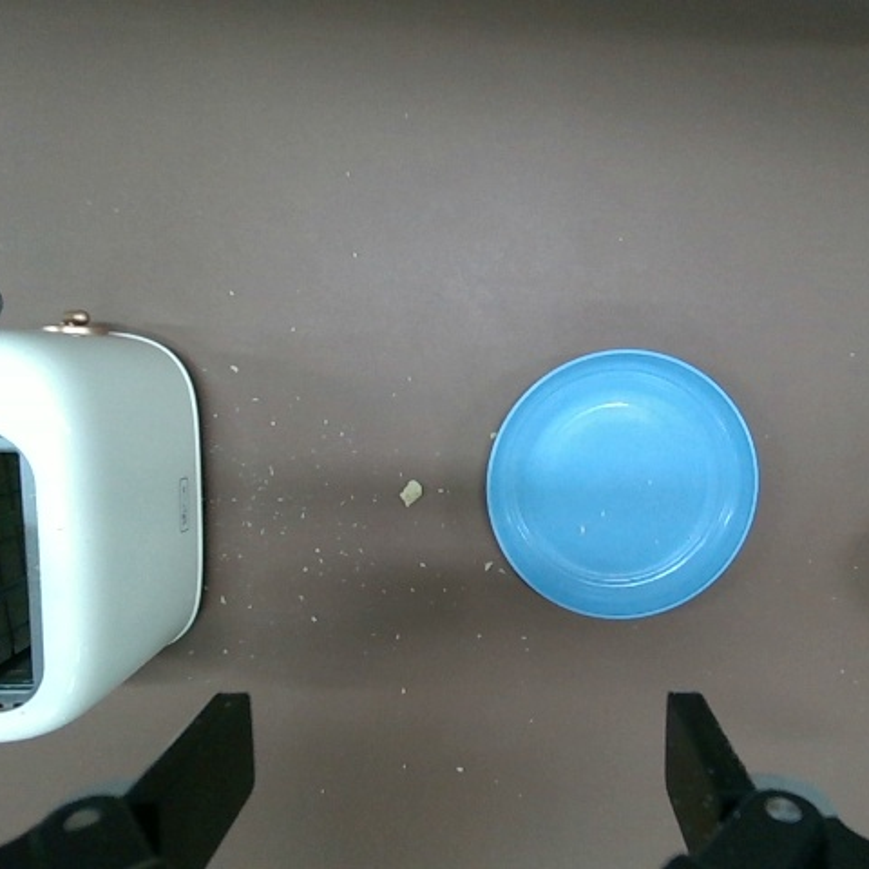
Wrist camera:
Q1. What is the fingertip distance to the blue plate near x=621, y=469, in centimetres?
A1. about 37.5 centimetres

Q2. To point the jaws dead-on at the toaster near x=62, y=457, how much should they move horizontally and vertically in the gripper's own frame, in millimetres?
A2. 217 millimetres left, 37 millimetres up

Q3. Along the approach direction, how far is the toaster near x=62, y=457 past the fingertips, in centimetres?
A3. about 19.7 centimetres

